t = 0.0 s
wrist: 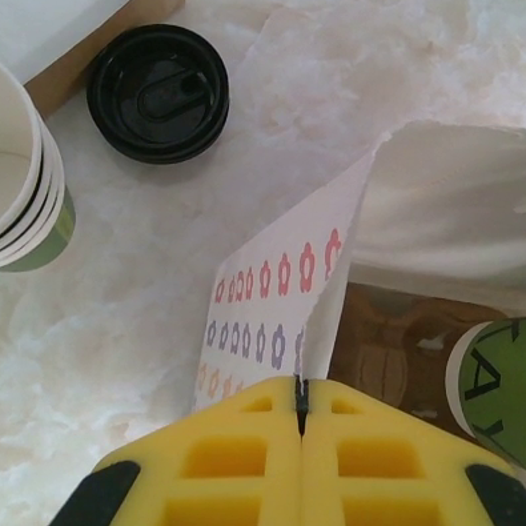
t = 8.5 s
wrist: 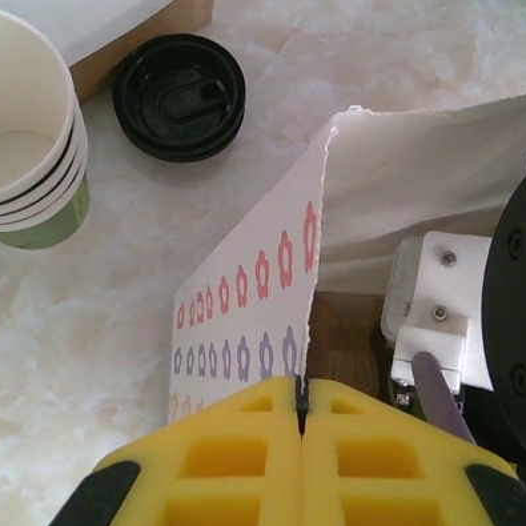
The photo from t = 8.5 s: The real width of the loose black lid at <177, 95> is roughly 9.0 centimetres.
